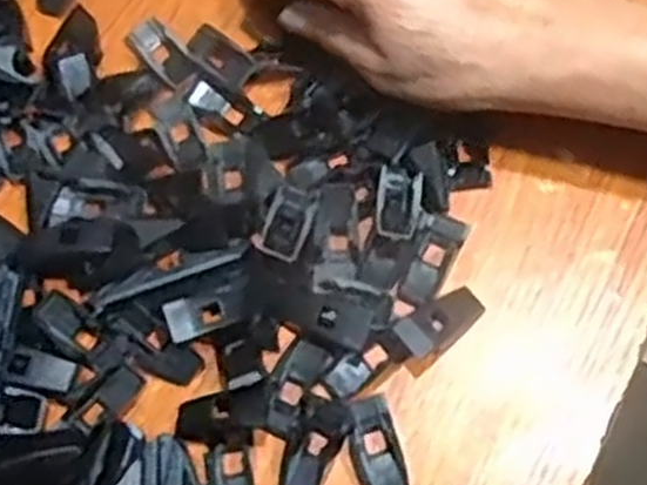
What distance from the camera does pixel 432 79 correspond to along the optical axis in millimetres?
373

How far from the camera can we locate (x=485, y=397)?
0.382 meters

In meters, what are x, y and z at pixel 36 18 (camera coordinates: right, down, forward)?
(-0.143, -0.113, 0.478)

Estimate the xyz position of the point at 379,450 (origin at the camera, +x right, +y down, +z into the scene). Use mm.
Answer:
(23, 83, 381)

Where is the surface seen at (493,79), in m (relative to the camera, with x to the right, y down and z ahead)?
(0.066, -0.064, 0.363)

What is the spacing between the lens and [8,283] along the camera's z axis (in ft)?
1.332

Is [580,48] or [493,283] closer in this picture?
[580,48]

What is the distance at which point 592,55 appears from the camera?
356 millimetres

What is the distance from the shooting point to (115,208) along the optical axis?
42.9cm

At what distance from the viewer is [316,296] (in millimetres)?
400

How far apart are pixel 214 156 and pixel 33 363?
0.117 m

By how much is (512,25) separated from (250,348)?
0.167m

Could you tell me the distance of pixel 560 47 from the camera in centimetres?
35.9

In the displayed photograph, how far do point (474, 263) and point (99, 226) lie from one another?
6.34 inches

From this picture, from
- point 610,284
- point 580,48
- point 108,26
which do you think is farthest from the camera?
point 108,26

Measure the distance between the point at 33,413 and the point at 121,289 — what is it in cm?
6.2

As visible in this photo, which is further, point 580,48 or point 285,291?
point 285,291

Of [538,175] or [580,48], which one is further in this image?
[538,175]

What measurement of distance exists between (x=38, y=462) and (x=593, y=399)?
8.69 inches

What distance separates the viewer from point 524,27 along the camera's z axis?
363 millimetres

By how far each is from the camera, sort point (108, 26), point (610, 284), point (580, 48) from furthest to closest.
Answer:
1. point (108, 26)
2. point (610, 284)
3. point (580, 48)

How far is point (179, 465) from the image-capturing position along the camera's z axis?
37.7cm

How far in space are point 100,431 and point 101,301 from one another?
53mm
